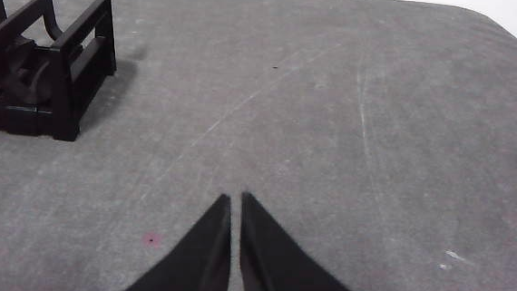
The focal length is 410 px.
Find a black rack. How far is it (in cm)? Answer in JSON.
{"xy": [2, 82], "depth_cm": 30.3}
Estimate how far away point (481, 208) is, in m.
0.300
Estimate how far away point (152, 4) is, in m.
0.575
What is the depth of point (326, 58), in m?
0.487
